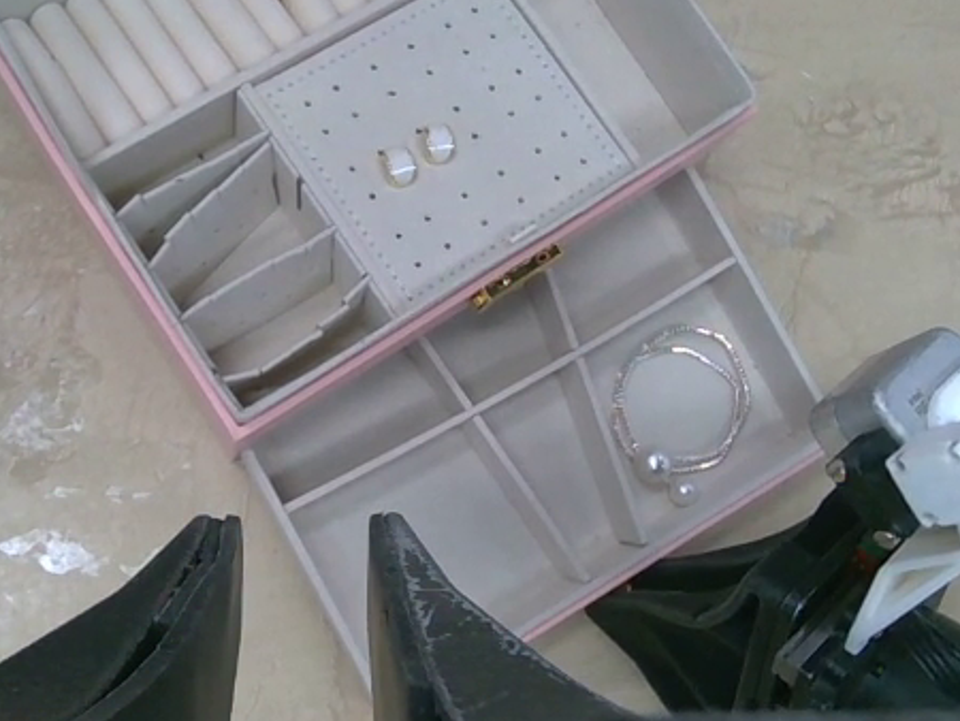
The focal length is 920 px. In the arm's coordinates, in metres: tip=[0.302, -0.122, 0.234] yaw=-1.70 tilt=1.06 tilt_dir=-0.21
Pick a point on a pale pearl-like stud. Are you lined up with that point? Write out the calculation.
Pale pearl-like stud: at (395, 158)
Going straight down, the gripper lands at: (251, 566)
Offset right in the picture ~ 0.042 m
Offset up in the picture ~ 0.135 m
Picture right, in the arm's axes = (cos(yaw), sin(yaw)) = (cos(-1.70), sin(-1.70)) = (-0.129, -0.992)
Picture up, in the arm's axes = (-sin(yaw), cos(yaw)) = (0.992, -0.129)
Move = offset right * picture right + offset up * picture up = 0.042 * (-0.129, -0.992) + 0.135 * (0.992, -0.129) = (0.129, -0.059) m
Target = tip + move = (0.302, -0.122) + (0.129, -0.059) = (0.431, -0.181) m
Distance to move = sqrt(0.129**2 + (-0.059)**2) = 0.142 m
Lined up (within 0.02 m)? 0.142 >= 0.02, so no
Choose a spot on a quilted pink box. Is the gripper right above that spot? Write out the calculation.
Quilted pink box: at (402, 312)
Going straight down, the gripper lands at: (251, 566)
Offset right in the picture ~ 0.045 m
Offset up in the picture ~ 0.081 m
Picture right, in the arm's axes = (cos(yaw), sin(yaw)) = (cos(-1.70), sin(-1.70)) = (-0.129, -0.992)
Picture up, in the arm's axes = (-sin(yaw), cos(yaw)) = (0.992, -0.129)
Move = offset right * picture right + offset up * picture up = 0.045 * (-0.129, -0.992) + 0.081 * (0.992, -0.129) = (0.075, -0.055) m
Target = tip + move = (0.302, -0.122) + (0.075, -0.055) = (0.377, -0.177) m
Distance to move = sqrt(0.075**2 + (-0.055)**2) = 0.093 m
Lined up (within 0.02 m)? 0.093 >= 0.02, so no
